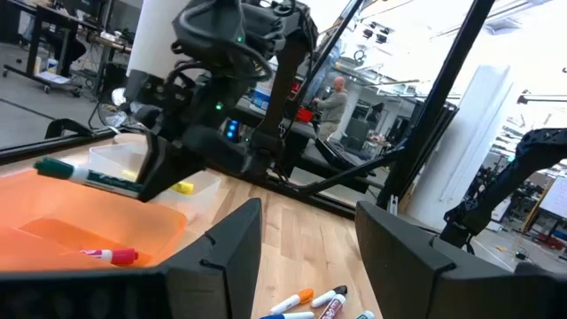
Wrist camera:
Prompt: If the left and right halves of the photo were swapped, would the red marker at (120,257) end up in the right half?
Response: yes

Prompt: Shifting the gripper to the camera's right: is that moving closer to the red marker at (120,257)?
Response: no

